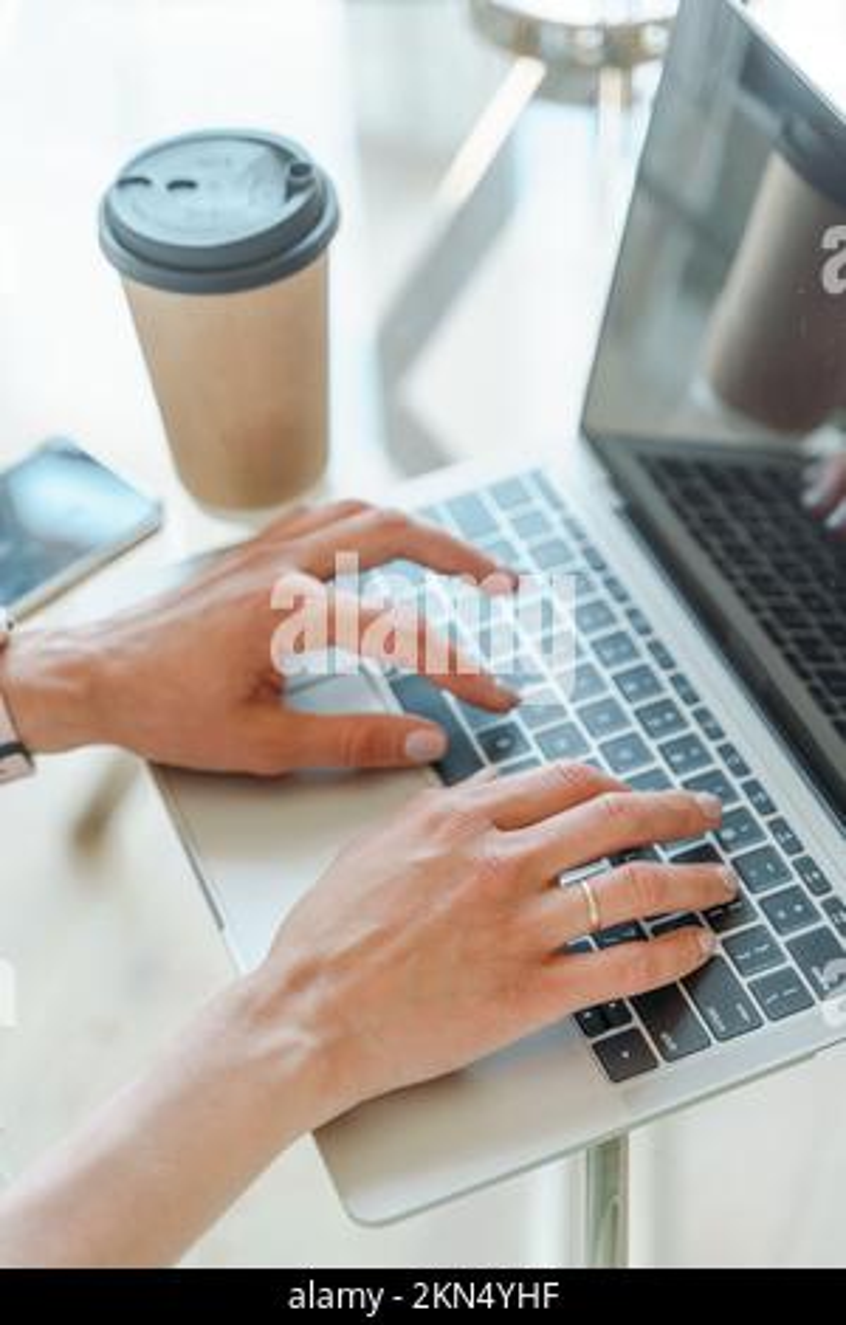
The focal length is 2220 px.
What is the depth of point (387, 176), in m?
1.02
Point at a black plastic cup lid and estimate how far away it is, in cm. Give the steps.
Position in the image: (218, 212)
Endpoints: (100, 226), (336, 198)
Size in the image = sqrt((336 - 100)**2 + (226 - 198)**2) = 238 px
Actual size ~ 8.7 cm
Distance from the camera = focal length * actual size / size in the image = 2220 * 8.7 / 238 = 81.2 cm
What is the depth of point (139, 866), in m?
0.81
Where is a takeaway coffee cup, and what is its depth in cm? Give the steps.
Position in the image: (229, 308)
Endpoints: (204, 133), (260, 508)
Size in the image = sqrt((260 - 204)**2 + (508 - 133)**2) = 379 px
Actual size ~ 14.1 cm
Distance from the camera = focal length * actual size / size in the image = 2220 * 14.1 / 379 = 82.6 cm
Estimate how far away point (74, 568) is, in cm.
86.4
